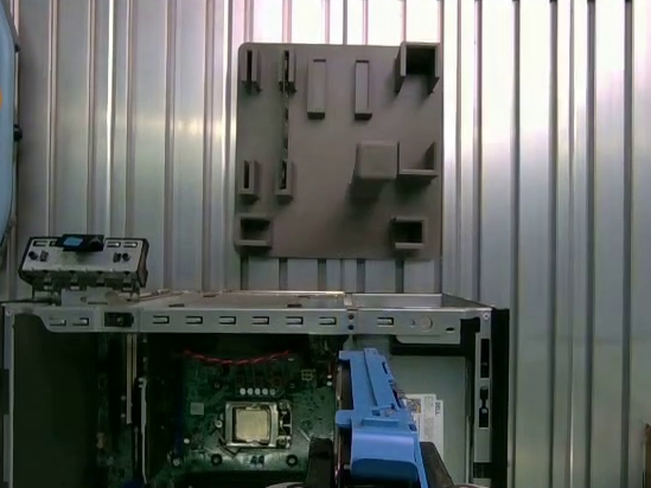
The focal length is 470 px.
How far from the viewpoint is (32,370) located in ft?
1.136

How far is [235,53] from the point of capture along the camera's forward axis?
19.44 inches

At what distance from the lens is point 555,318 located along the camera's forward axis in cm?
47.3

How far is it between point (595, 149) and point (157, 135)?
17.95 inches

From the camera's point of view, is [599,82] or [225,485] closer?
[225,485]

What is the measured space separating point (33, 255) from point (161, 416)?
0.174 meters

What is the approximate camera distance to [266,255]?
0.476 meters

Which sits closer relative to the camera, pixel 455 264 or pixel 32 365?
pixel 32 365

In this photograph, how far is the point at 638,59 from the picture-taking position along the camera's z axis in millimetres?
484

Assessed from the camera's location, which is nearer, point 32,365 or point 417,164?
point 32,365

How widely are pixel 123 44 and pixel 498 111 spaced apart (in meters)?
0.393

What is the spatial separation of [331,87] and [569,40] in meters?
0.257

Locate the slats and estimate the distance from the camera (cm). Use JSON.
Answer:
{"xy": [144, 129], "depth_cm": 49.3}

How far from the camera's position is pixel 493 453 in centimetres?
30.3

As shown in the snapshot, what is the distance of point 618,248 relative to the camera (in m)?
0.475

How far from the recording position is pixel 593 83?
1.589 ft

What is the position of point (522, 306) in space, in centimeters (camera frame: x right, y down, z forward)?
(20.4, 6.5, 47.4)

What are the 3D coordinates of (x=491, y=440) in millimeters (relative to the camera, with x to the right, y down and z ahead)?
(112, 132, 304)
